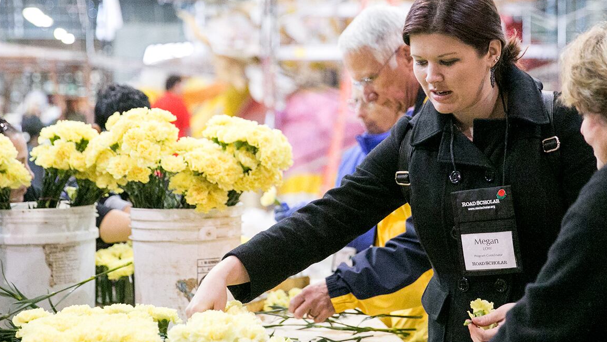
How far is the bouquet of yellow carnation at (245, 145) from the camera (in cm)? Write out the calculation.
Edges: (202, 135), (284, 135)
True span ≈ 22.6 cm
Span in the image = 284 − 202 = 82 px
Focal length ≈ 810 px
Depth = focal length × true span ÷ span in the image = 810 × 22.6 ÷ 82 = 223.2 cm
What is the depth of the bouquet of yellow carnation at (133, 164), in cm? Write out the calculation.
Edges: (136, 108), (136, 207)
True span ≈ 27.3 cm
Span in the image = 207 − 108 = 99 px
Depth = focal length × true span ÷ span in the image = 810 × 27.3 ÷ 99 = 223.4 cm
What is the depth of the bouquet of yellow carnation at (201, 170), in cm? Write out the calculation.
Edges: (161, 167), (241, 167)
True span ≈ 21.2 cm
Span in the image = 241 − 161 = 80 px
Depth = focal length × true span ÷ span in the image = 810 × 21.2 ÷ 80 = 214.7 cm
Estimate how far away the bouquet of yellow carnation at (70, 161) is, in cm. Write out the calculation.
Edges: (70, 120), (71, 205)
True span ≈ 24.2 cm
Span in the image = √((71 − 70)² + (205 − 120)²) = 85 px
Depth = focal length × true span ÷ span in the image = 810 × 24.2 ÷ 85 = 230.6 cm
